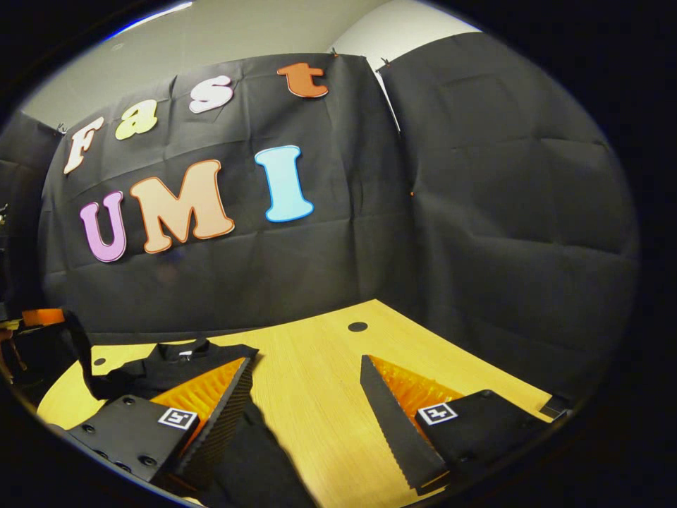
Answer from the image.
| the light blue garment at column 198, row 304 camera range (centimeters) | not in this picture |
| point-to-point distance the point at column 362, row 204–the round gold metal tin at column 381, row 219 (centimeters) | can't see any round gold metal tin |
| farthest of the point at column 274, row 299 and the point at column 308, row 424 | point at column 274, row 299 |
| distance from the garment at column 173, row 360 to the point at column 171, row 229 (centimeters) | 48.6 |
